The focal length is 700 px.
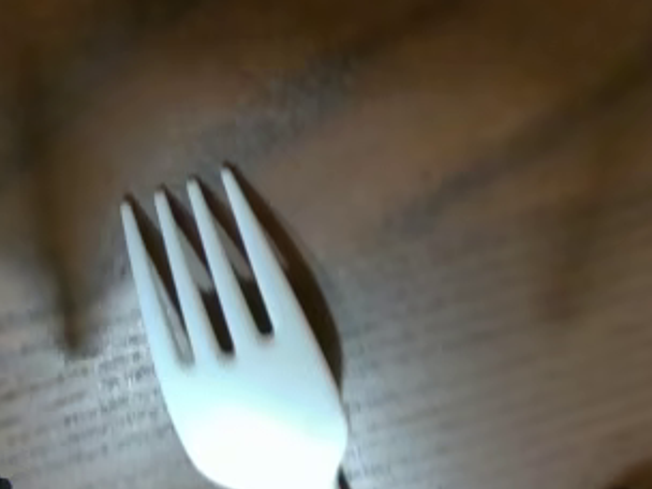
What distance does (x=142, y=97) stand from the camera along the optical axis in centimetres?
9.3

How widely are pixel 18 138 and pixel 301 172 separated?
0.039 meters

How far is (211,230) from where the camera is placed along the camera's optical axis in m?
0.099

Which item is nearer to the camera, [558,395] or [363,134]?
[363,134]

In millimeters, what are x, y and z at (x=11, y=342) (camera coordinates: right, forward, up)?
(-50, 107, -15)

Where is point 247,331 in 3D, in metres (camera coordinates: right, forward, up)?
(-0.011, 0.100, -0.013)

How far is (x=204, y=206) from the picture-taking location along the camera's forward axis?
0.322ft

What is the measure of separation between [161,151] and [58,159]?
0.014 metres

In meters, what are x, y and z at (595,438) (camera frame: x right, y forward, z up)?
(0.047, 0.121, -0.034)

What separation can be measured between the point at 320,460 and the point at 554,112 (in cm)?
6.2

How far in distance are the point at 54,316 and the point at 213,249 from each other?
0.094ft

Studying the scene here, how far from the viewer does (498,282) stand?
0.107m

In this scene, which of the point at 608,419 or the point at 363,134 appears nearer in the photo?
the point at 363,134

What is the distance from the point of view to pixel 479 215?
103 millimetres

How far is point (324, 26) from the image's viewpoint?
9.1cm

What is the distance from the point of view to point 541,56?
3.68 inches

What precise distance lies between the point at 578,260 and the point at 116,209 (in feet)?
0.225

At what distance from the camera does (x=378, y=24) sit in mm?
91

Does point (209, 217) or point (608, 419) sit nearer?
point (209, 217)

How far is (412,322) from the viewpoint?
0.109 metres

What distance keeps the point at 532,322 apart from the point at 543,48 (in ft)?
0.138
